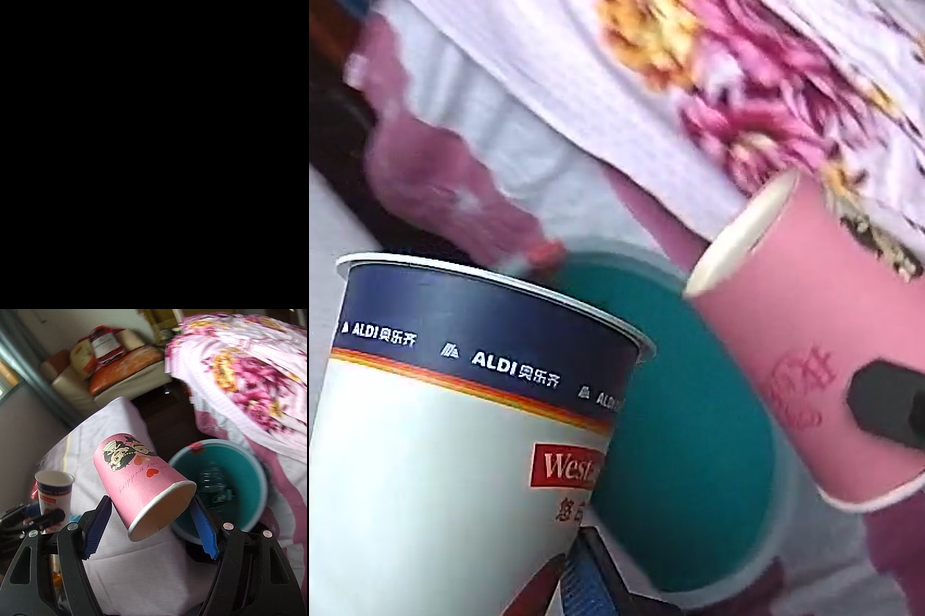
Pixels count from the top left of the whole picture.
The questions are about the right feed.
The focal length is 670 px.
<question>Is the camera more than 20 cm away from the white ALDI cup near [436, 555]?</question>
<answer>no</answer>
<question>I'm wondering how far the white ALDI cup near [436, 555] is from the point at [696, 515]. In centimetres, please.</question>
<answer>around 41.7 cm</answer>
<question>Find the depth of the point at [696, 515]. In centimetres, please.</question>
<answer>around 47.8 cm</answer>
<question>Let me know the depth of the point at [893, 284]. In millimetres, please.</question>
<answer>around 176 mm</answer>
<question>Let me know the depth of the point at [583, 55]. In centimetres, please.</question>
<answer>around 50.4 cm</answer>
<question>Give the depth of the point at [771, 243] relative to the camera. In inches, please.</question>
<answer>around 7.0 in</answer>
